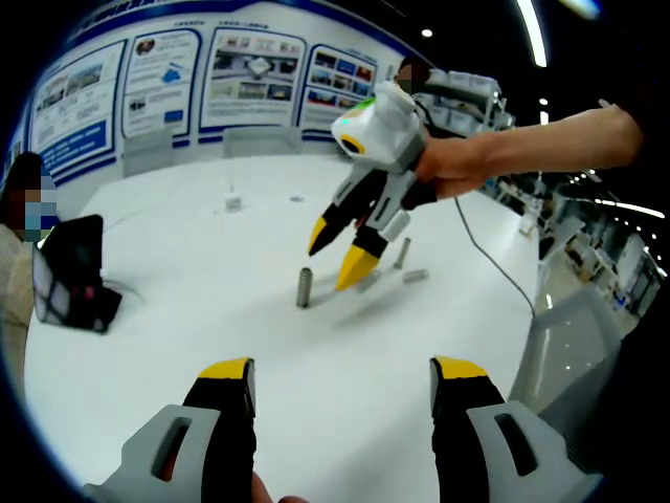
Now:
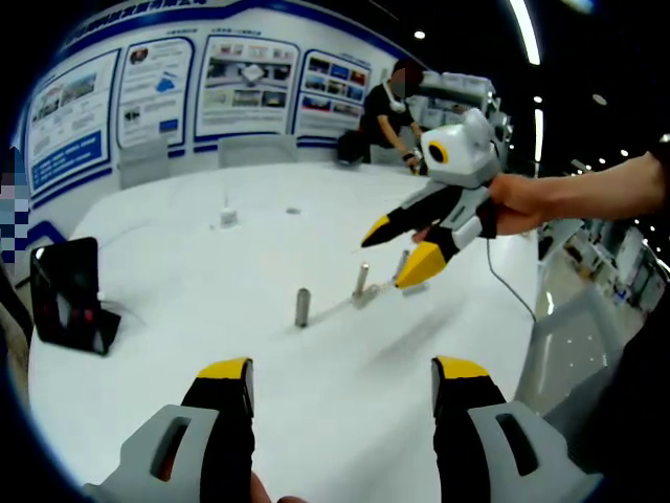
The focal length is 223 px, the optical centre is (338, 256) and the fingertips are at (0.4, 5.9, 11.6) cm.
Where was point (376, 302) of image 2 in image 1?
[377, 286]
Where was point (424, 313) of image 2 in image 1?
[424, 300]
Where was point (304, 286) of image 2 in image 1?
[306, 266]
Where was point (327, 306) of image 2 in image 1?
[328, 288]
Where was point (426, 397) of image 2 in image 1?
[425, 396]
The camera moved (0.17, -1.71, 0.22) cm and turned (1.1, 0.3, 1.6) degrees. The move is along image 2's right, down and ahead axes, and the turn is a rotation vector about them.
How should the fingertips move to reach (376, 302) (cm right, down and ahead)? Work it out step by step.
In image 1: (377, 286)
Lens distortion: too large to triangulate
Depth ≈ 32.4 cm
Right of the camera ≈ 5.7 cm
Down from the camera ≈ 6.8 cm
From the fingertips = (right, down, depth) - fingertips = (5.7, 6.8, 32.4) - (0.4, 5.9, 11.6) = (5.3, 0.9, 20.8) cm
Between the fingers? no
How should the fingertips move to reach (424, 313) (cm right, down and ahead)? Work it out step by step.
In image 1: (424, 300)
Lens distortion: too large to triangulate
Depth ≈ 31.7 cm
Right of the camera ≈ 13.2 cm
Down from the camera ≈ 8.8 cm
From the fingertips = (right, down, depth) - fingertips = (13.2, 8.8, 31.7) - (0.4, 5.9, 11.6) = (12.8, 2.9, 20.1) cm
Between the fingers? no
